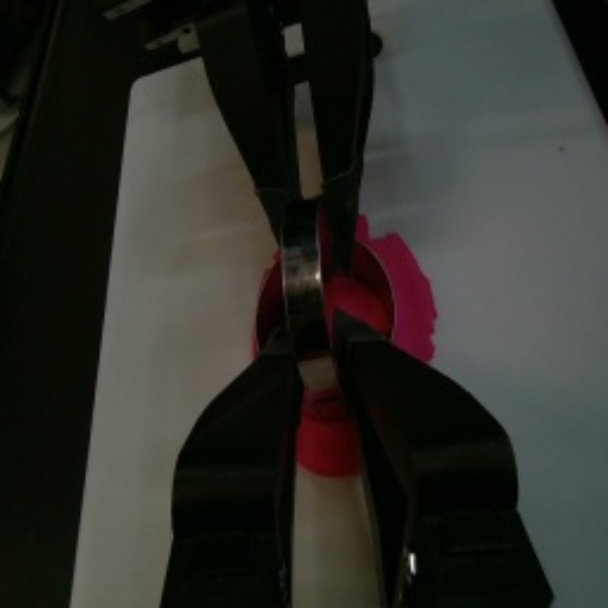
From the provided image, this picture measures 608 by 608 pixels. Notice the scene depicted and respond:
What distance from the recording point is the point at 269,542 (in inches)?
2.75

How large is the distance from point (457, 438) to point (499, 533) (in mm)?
14

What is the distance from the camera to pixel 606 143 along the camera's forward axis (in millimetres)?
174

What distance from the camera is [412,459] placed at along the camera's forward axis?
7.4 cm

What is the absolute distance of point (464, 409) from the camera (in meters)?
0.082

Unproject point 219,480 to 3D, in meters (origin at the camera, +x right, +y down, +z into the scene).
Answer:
(-0.016, 0.025, 0.071)

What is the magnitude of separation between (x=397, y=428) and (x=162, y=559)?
0.435ft

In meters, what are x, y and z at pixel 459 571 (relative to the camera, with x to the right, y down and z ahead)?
(0.027, 0.035, 0.064)

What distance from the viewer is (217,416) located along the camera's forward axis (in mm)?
85

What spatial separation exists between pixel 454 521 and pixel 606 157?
0.173 meters

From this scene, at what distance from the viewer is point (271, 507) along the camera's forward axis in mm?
70

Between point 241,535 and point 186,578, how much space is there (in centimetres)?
1.1

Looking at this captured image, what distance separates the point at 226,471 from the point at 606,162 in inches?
7.84

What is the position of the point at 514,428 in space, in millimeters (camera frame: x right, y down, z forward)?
(86, 38, 150)

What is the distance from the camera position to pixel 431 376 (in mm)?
97

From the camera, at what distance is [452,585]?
0.063 meters

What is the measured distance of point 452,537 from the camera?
68mm

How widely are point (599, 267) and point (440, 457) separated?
137mm
